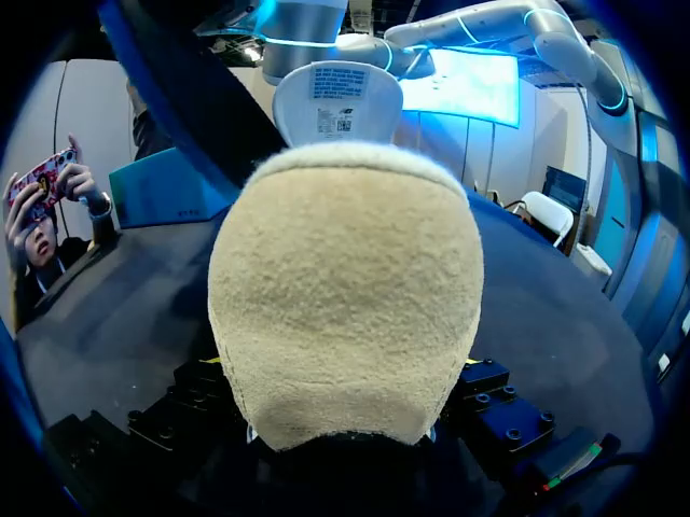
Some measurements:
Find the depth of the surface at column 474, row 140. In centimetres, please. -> The camera is 166.0 centimetres from the surface at column 474, row 140.
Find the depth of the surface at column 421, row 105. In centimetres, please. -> The camera is 148.6 centimetres from the surface at column 421, row 105.
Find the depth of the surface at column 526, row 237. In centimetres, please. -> The camera is 32.3 centimetres from the surface at column 526, row 237.
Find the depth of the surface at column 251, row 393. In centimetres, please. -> The camera is 4.9 centimetres from the surface at column 251, row 393.
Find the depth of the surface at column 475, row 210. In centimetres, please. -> The camera is 43.2 centimetres from the surface at column 475, row 210.
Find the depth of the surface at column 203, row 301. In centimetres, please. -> The camera is 17.3 centimetres from the surface at column 203, row 301.
